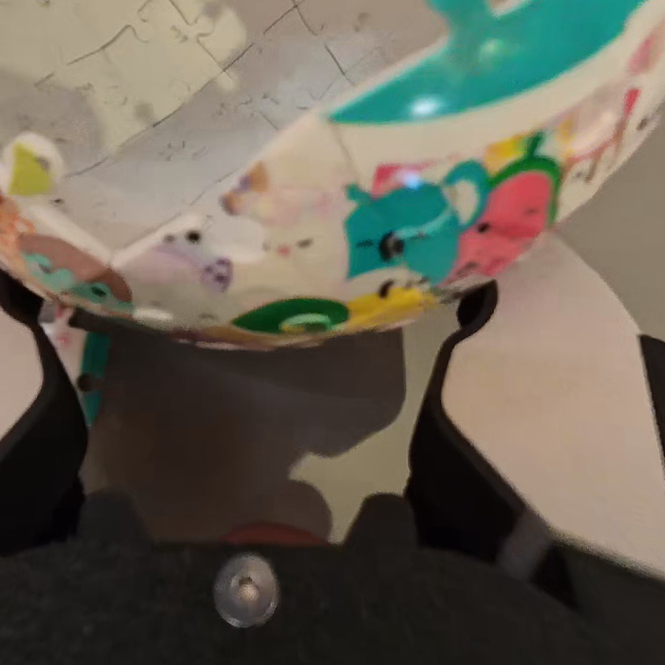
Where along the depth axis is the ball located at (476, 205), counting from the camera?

5.5cm

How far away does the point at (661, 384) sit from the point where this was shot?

8.5cm

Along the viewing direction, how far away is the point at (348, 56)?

10.3cm

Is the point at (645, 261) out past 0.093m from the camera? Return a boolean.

True

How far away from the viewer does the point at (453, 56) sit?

4.4cm

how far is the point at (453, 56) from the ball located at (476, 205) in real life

1.6cm

